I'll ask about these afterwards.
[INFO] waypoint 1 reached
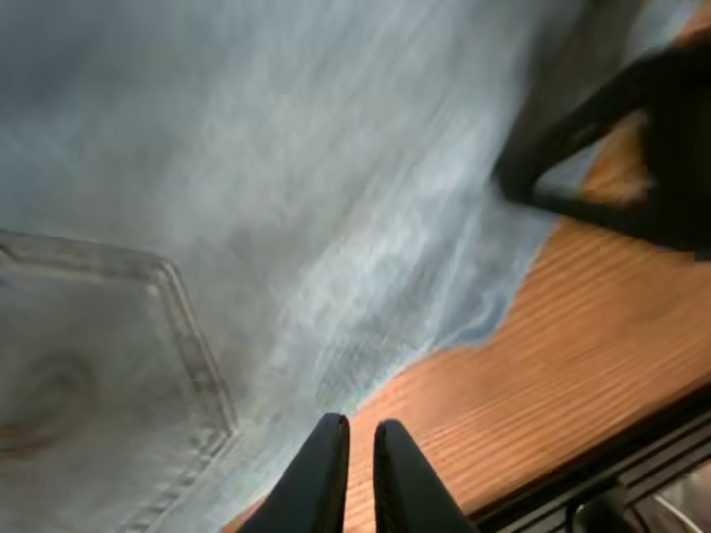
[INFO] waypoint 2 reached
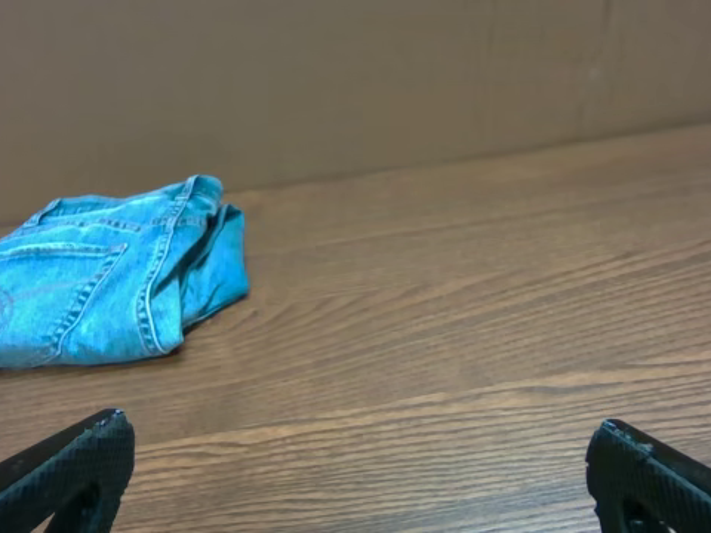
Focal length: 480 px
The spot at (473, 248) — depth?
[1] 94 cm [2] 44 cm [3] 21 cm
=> [2]
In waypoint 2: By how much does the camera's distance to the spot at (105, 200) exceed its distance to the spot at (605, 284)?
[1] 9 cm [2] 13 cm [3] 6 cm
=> [2]
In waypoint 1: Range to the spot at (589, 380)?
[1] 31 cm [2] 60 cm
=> [1]
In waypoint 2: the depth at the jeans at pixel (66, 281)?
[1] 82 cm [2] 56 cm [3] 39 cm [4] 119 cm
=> [3]
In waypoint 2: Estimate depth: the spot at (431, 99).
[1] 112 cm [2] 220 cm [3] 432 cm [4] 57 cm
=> [4]
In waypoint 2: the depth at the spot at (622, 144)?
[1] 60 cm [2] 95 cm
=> [1]
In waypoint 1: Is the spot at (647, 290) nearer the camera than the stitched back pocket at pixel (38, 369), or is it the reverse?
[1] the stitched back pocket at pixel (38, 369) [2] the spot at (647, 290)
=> [1]
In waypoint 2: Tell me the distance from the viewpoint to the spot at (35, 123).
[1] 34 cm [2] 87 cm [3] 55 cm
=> [3]
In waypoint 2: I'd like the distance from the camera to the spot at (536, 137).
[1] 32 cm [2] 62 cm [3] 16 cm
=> [2]
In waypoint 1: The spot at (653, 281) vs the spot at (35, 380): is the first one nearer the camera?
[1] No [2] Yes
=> [1]
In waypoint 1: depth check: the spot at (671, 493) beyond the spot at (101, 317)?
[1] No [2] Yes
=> [2]
